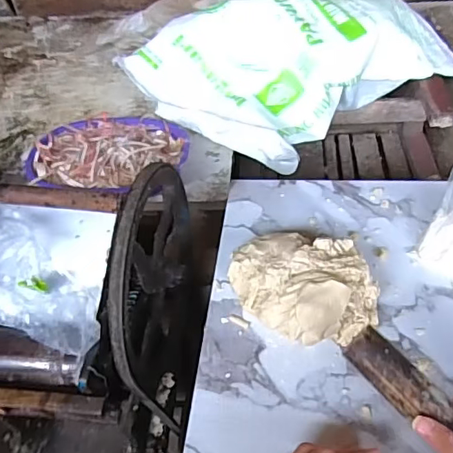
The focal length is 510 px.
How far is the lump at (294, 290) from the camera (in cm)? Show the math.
Endpoints: (230, 287), (378, 288)
True size ≈ 15.9 cm
Apparent size = √((378 - 230)² + (288 - 287)²) = 148 px
Distance from the camera = focal length · true size / apparent size = 510 · 15.9 / 148 = 54.8 cm
